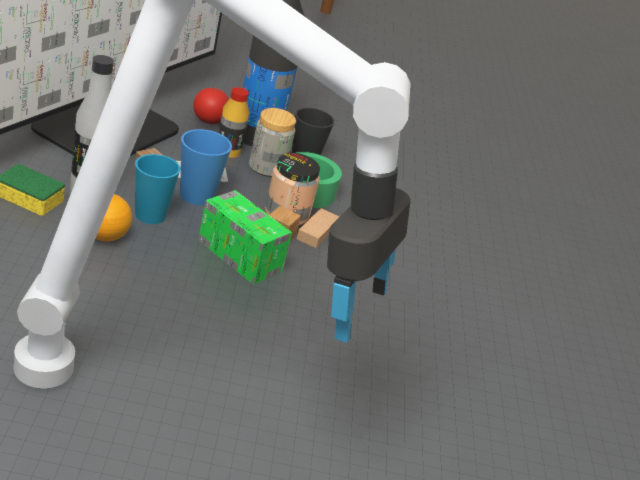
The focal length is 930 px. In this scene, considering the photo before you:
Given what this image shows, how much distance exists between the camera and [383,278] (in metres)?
1.056

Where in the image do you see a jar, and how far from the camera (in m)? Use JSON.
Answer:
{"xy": [294, 185], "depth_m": 1.460}

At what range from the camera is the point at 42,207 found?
137.1cm

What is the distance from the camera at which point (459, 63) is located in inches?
89.31

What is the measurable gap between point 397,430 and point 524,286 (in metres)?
0.447

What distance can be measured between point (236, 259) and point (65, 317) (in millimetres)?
364

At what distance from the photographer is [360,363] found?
1.272 meters

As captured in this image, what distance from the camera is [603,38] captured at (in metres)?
2.686

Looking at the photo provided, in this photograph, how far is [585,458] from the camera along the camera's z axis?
1219mm

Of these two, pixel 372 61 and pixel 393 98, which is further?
pixel 372 61

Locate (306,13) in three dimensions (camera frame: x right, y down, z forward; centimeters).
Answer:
(-3.4, -56.4, 231.0)

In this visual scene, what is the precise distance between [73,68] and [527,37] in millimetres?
1467

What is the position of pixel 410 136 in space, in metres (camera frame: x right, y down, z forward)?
(0.183, -0.210, 1.879)

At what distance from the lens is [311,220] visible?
4.924 feet

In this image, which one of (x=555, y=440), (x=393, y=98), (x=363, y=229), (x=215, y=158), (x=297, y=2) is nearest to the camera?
(x=393, y=98)

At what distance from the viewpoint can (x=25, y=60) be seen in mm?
1367

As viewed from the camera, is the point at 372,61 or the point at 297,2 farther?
the point at 372,61

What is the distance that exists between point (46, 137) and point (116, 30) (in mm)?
215
